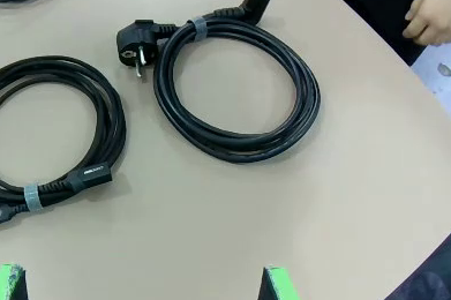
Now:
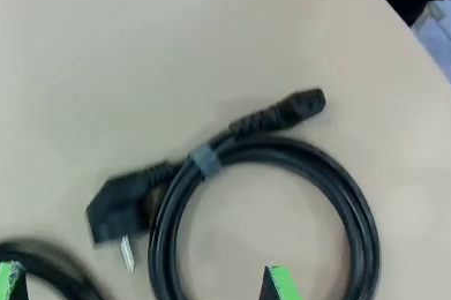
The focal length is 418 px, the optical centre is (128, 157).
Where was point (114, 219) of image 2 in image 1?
[137, 34]
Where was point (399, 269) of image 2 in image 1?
[338, 113]
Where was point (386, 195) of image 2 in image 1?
[322, 69]
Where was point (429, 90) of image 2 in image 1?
[351, 25]
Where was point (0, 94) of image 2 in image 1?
out of view
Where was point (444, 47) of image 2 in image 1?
hidden
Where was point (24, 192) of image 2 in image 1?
[72, 39]
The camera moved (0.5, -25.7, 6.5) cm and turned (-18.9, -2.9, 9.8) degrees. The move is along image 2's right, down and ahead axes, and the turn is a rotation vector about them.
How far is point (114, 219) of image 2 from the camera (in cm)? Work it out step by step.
Match in image 1: (137, 34)
Lens distortion: too large to triangulate
Estimated depth ≈ 23.9 cm
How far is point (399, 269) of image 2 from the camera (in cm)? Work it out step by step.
Match in image 1: (338, 113)
Lens distortion: too large to triangulate
Estimated depth ≈ 23.5 cm
